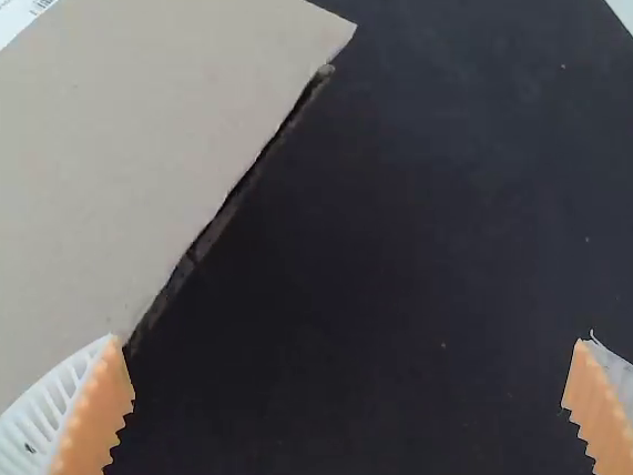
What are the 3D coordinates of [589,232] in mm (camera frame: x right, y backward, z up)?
(163, -336, 4)

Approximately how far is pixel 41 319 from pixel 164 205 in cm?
4.6

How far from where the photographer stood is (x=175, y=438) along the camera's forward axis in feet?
0.691

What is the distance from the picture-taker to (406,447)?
0.798 feet

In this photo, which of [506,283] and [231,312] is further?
[506,283]

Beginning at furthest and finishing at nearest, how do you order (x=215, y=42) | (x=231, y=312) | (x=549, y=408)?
(x=549, y=408) → (x=231, y=312) → (x=215, y=42)

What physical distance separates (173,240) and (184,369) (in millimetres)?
82

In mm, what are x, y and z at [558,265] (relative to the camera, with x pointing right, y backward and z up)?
(133, -316, -15)

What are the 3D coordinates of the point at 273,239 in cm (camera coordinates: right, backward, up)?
(-1.8, -25.7, -0.1)

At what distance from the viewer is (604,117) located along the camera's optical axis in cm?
38.7

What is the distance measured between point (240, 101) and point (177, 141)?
2.4 centimetres

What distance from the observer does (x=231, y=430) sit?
0.220 meters

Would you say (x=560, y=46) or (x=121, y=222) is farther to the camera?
(x=560, y=46)

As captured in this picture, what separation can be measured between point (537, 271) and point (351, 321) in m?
0.115

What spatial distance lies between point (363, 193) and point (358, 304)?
5.4 cm

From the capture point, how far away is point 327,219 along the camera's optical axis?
0.271 m

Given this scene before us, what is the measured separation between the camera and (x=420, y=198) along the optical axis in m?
0.295

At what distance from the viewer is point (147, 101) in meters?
0.172

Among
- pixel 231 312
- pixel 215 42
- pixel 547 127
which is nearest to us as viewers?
pixel 215 42

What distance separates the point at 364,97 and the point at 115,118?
0.543 ft

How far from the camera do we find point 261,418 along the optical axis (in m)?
0.226

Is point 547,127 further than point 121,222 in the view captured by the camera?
Yes

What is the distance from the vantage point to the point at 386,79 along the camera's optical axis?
31.6 centimetres
